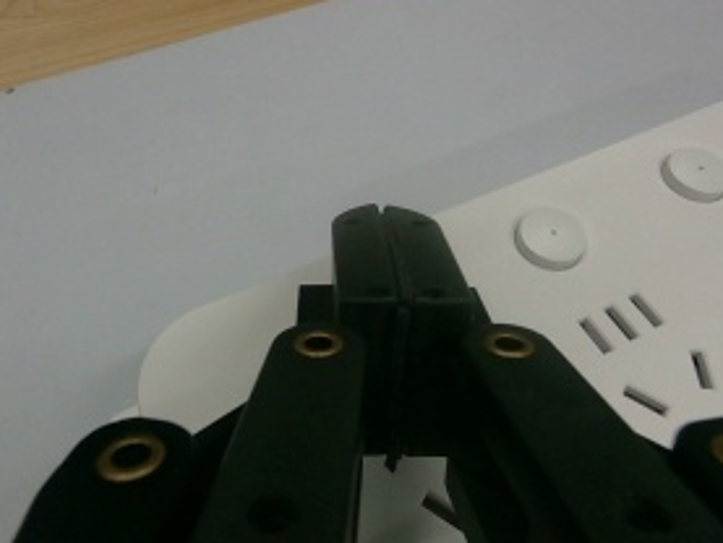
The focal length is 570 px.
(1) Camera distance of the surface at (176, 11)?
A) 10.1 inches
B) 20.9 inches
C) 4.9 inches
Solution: A
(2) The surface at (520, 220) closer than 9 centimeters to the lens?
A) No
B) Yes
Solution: A
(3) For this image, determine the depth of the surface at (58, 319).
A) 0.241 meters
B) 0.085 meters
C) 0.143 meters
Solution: C
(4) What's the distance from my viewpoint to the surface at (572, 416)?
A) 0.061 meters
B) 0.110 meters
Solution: A
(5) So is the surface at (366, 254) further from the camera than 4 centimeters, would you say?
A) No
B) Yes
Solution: B
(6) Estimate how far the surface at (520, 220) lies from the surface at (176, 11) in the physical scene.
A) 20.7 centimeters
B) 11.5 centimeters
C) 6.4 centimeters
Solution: A
